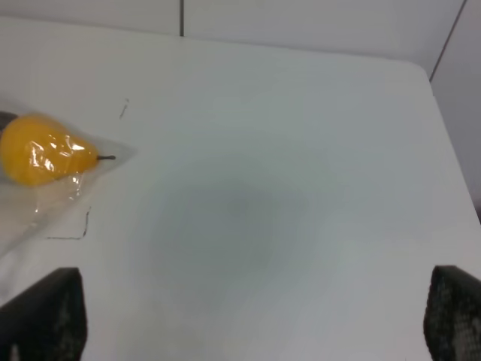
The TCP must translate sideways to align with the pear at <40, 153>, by 0.197 metres to the left.
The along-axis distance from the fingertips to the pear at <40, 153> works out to 0.352 metres.
